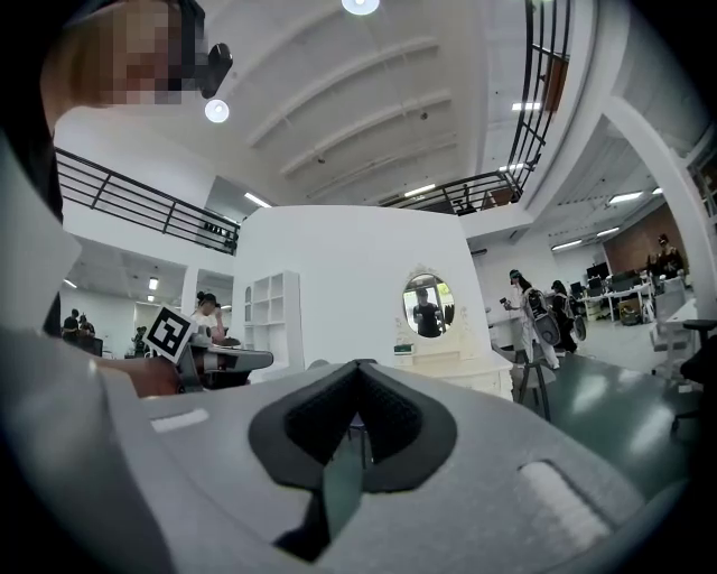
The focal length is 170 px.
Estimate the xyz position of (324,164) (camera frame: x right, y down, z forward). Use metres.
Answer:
(-1.072, -3.798, 4.638)

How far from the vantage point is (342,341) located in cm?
173.5

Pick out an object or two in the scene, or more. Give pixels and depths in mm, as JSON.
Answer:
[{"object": "table", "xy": [457, 367], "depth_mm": 983}]

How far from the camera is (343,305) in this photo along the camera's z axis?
179.8 cm

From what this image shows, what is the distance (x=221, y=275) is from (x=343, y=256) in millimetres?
3000

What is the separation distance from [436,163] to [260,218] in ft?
18.150

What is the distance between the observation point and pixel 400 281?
5.058 ft

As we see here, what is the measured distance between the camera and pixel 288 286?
6.534 ft

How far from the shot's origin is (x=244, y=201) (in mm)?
4137

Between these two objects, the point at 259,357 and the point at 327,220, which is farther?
the point at 327,220

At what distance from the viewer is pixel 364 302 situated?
168.3 cm

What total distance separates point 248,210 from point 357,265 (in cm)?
452.7

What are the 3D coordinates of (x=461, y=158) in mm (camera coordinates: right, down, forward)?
(3197, -3940, 4097)

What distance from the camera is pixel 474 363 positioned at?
0.960 metres

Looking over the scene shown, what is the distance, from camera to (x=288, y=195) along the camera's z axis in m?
5.102

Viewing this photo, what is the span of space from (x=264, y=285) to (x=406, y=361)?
6.432 ft

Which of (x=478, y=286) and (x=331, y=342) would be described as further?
(x=331, y=342)

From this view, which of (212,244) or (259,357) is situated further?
(212,244)
